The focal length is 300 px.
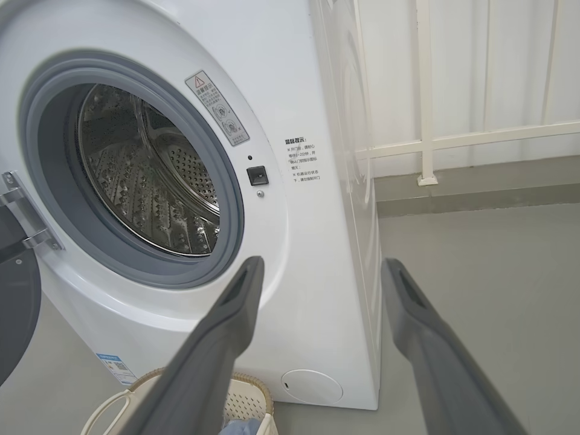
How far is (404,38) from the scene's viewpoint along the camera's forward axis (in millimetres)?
895

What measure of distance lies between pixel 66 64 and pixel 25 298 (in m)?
0.363

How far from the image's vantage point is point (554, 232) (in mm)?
774

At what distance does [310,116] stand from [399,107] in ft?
2.802

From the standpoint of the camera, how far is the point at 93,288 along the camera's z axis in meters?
0.532

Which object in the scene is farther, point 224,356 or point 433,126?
point 433,126

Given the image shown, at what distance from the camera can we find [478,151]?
1062 mm

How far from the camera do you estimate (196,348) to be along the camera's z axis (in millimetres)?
68

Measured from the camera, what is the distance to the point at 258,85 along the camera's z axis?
0.274 metres

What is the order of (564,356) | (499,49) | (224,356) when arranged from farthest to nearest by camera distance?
(499,49) → (564,356) → (224,356)

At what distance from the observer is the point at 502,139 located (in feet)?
3.041

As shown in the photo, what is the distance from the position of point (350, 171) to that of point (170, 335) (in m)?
0.413

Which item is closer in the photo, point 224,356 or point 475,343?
point 224,356

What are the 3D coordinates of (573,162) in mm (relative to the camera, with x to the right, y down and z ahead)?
(978, -190, 943)

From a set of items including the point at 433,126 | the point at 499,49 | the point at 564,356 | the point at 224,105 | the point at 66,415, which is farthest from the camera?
the point at 433,126

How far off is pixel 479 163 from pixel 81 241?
122.9cm

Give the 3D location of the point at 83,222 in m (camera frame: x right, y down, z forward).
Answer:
(-0.323, 0.007, 0.484)

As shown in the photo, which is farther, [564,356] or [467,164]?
[467,164]

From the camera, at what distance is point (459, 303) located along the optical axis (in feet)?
2.153

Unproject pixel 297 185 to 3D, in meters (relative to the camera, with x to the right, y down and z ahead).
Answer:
(0.008, -0.034, 0.314)

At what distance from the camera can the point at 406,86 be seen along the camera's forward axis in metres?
0.961

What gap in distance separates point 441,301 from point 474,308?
0.229ft

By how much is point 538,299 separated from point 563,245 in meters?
0.237
